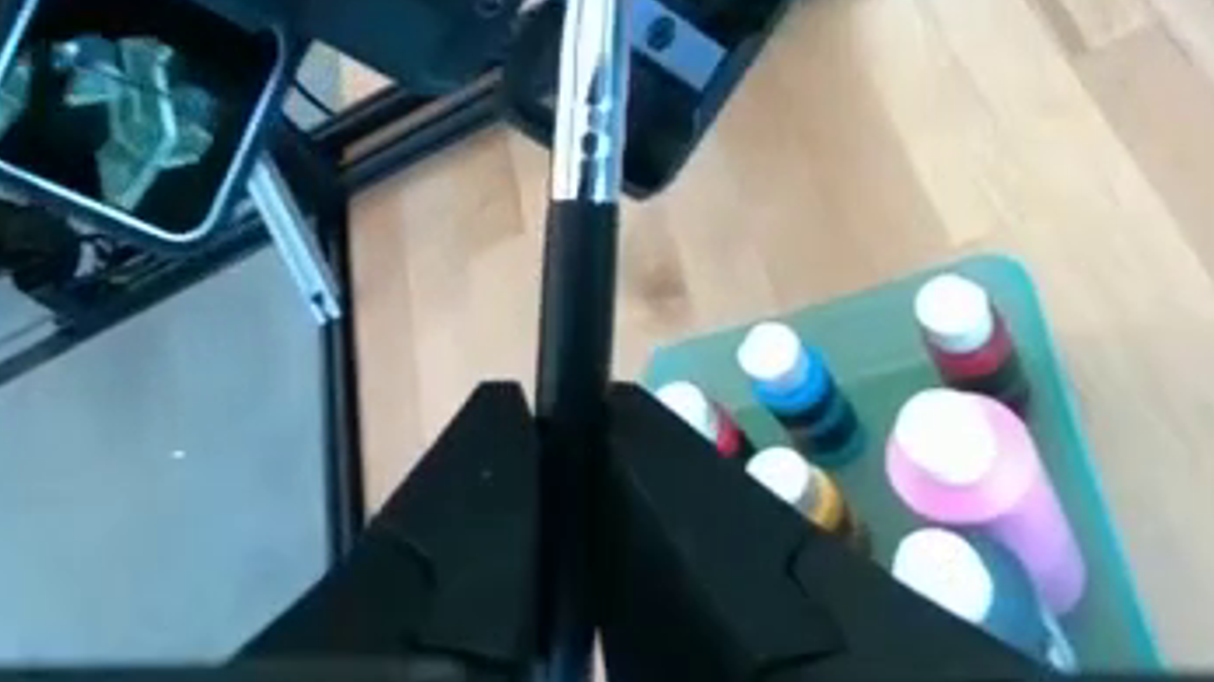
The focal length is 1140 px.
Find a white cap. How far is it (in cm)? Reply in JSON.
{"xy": [942, 435], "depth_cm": 38.2}
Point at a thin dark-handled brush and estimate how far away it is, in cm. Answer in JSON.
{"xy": [593, 40], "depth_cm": 10.1}
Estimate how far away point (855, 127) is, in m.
0.661
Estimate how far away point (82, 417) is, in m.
2.270
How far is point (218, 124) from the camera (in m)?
0.187
